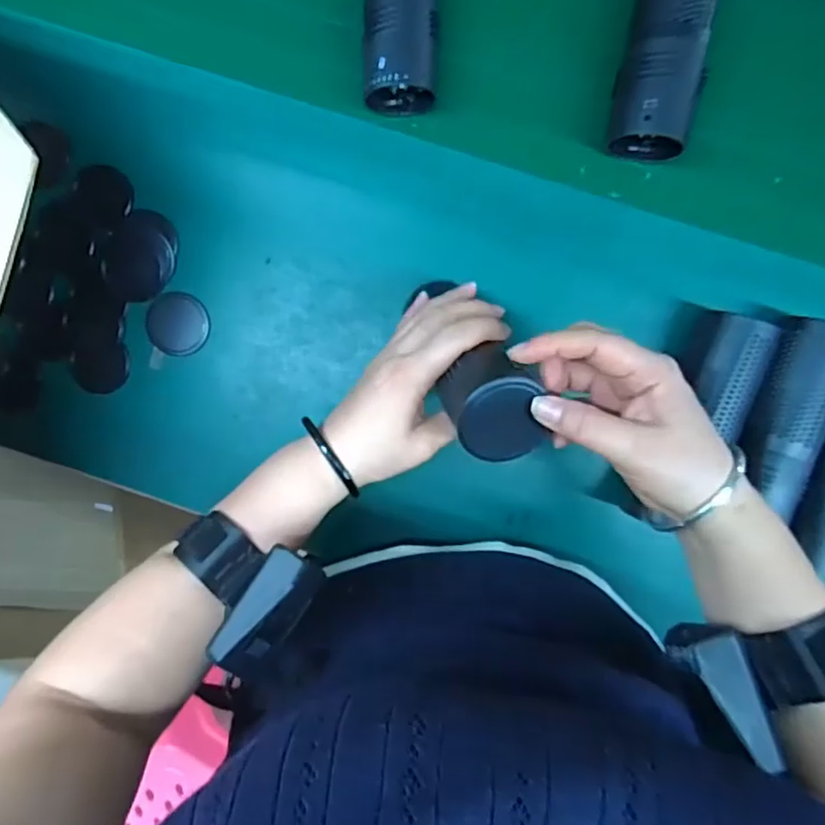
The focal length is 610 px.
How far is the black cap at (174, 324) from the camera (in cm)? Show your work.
Endpoints: (145, 324), (211, 324)
Real size ≈ 5.5 cm
Size in pixels = 211 − 145 = 66 px
Distance = focal length × real size ÷ size in pixels = 610 × 5.5 ÷ 66 = 50.8 cm
